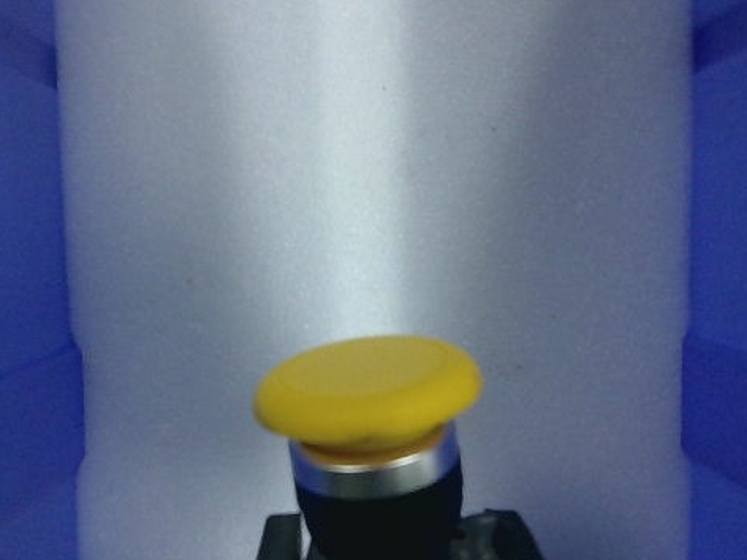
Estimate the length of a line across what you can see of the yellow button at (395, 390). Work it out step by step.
Real size ≈ 4.3 cm
Edges: (255, 412), (480, 377)
Size in pixels = √((480 − 255)² + (412 − 377)²) = 228 px
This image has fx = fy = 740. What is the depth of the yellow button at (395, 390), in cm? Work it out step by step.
Distance from the camera = focal length × real size / size in pixels = 740 × 4.3 / 228 = 14.0 cm
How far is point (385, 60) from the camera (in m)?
0.205
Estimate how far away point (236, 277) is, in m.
0.210
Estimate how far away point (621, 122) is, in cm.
20.3
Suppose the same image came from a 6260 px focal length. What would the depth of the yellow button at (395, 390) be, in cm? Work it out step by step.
Distance from the camera = focal length × real size / size in pixels = 6260 × 4.3 / 228 = 118.1 cm
